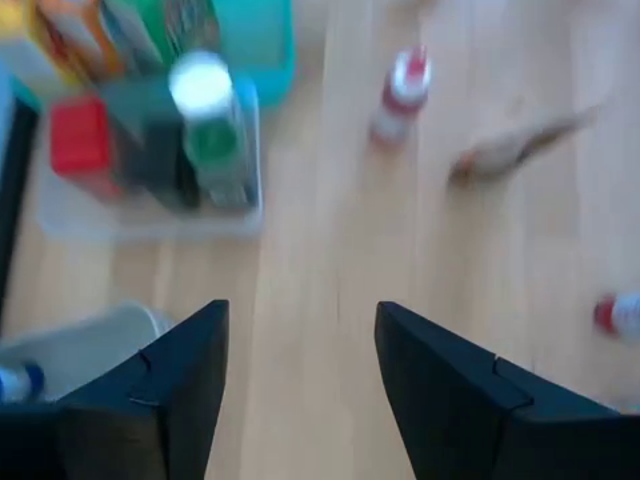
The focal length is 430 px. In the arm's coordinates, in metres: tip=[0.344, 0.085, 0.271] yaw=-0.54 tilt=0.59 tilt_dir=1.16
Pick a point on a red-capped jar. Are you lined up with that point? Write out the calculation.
Red-capped jar: at (404, 92)
Spot straight below the gripper: (301, 340)
Gap right in the picture ≈ 0.081 m
Gap up in the picture ≈ 0.179 m
Picture right, in the arm's axes = (cos(yaw), sin(yaw)) = (cos(-0.54), sin(-0.54)) = (0.858, -0.514)
Picture up, in the arm's axes = (-sin(yaw), cos(yaw)) = (0.514, 0.858)
Move = gap right × picture right + gap up × picture up = 0.081 × (0.858, -0.514) + 0.179 × (0.514, 0.858) = (0.162, 0.112) m
Goal = tip + move = (0.344, 0.085) + (0.162, 0.112) = (0.506, 0.197) m
Distance to move = √(0.162² + 0.112²) = 0.197 m
Lined up (within 0.02 m)? 0.197 ≥ 0.02, so no
